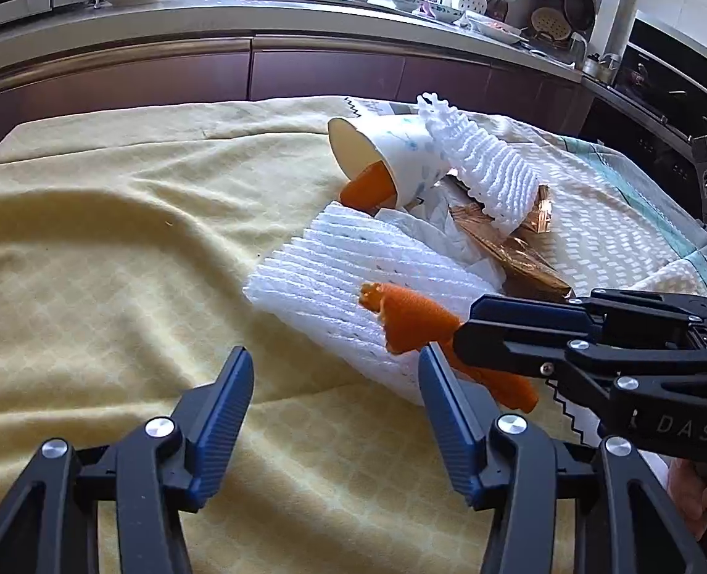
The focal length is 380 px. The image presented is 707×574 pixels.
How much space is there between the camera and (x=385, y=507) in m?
0.12

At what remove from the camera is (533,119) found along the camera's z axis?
116.3 centimetres

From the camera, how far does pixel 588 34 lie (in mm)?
1354

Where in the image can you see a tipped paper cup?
[388, 160]

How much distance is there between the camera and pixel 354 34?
57.9 cm

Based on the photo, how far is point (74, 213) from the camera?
174 mm

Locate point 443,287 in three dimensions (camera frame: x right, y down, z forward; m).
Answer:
(0.043, 0.001, 0.178)

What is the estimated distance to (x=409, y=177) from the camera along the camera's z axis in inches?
9.48

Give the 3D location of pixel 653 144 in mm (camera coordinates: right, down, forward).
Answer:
(1178, -517, 1056)

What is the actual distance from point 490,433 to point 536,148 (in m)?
0.45

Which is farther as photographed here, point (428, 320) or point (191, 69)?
point (191, 69)

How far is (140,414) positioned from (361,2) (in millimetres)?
1322

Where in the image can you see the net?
(351,289)

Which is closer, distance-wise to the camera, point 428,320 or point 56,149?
point 428,320

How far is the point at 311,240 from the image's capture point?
18.4cm

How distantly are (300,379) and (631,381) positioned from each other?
123mm

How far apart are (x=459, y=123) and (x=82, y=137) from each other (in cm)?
30.8

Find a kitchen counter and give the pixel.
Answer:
[208, 12]

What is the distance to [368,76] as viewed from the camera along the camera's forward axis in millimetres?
661

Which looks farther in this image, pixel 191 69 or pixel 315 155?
pixel 191 69

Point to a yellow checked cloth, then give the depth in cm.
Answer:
(84, 259), 16.6 cm
